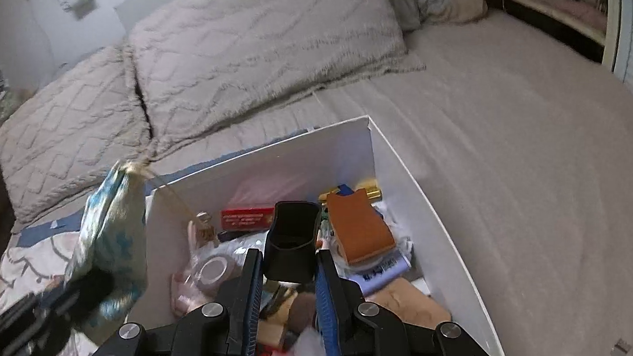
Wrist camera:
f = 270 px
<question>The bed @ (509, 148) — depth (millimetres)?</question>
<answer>~311 mm</answer>
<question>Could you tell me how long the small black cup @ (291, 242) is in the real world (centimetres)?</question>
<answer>~3.6 cm</answer>
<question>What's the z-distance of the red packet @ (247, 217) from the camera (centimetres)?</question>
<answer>~28.0 cm</answer>
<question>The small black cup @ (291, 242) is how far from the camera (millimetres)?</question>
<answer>~117 mm</answer>
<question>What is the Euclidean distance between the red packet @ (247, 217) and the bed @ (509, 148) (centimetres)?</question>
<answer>~38.5 cm</answer>
